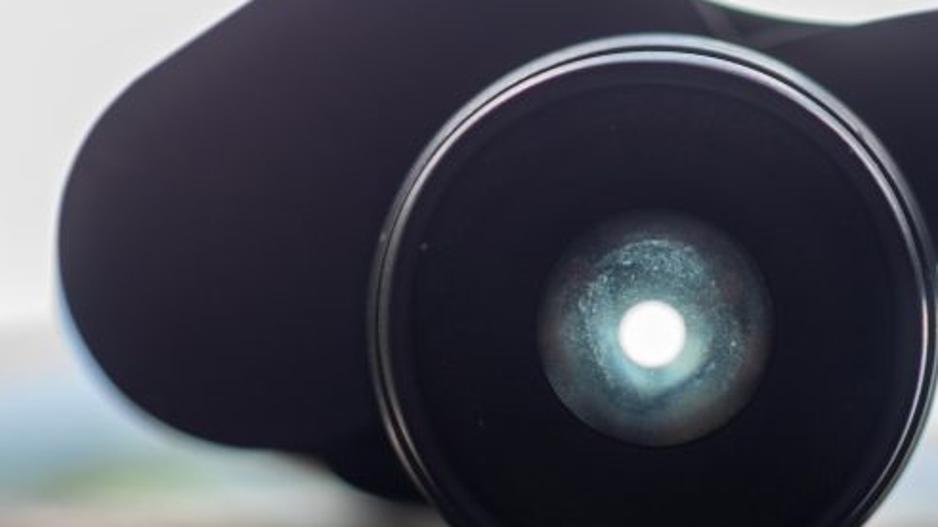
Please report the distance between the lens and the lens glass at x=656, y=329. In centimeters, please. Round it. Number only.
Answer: 15
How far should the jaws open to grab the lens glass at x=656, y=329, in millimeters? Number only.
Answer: 17
